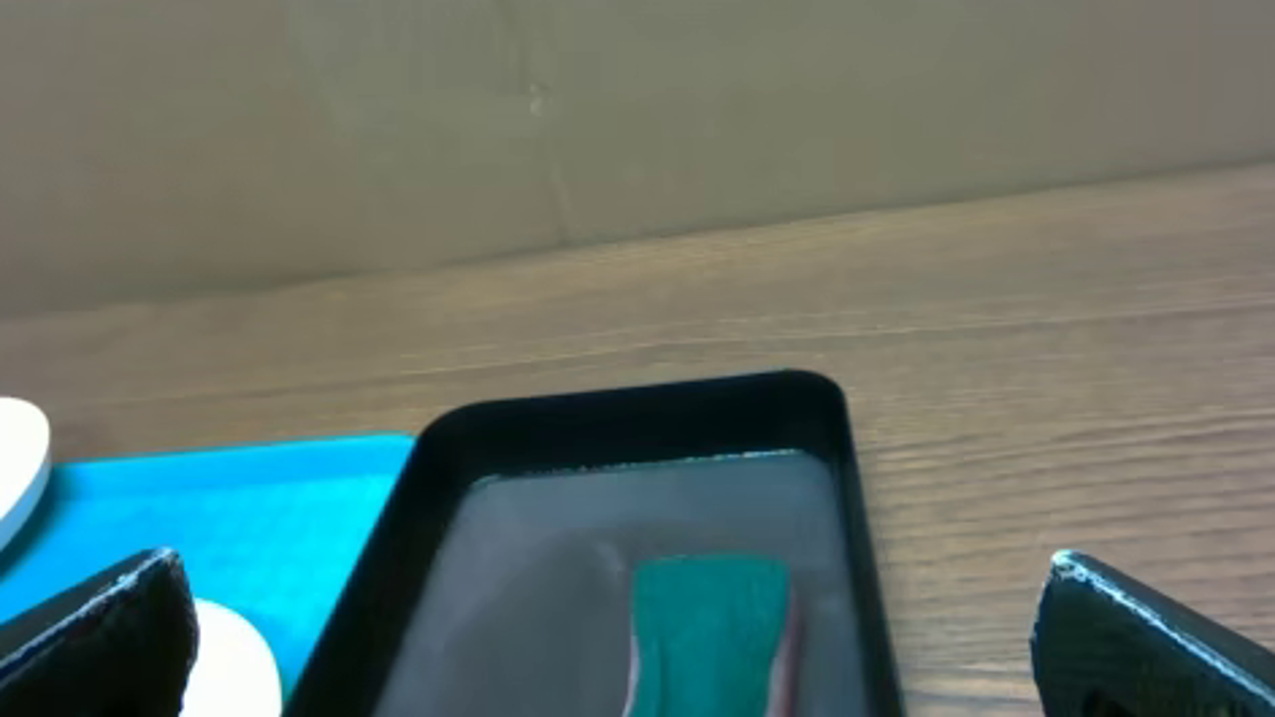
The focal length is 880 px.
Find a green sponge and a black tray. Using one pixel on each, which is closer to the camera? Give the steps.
Green sponge: at (705, 712), depth: about 25.1 cm
Black tray: at (572, 485), depth: about 40.1 cm
Compare the depths: 25.1 < 40.1
Answer: green sponge
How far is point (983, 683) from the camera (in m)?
0.28
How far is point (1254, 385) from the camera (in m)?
0.37
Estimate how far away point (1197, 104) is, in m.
0.54
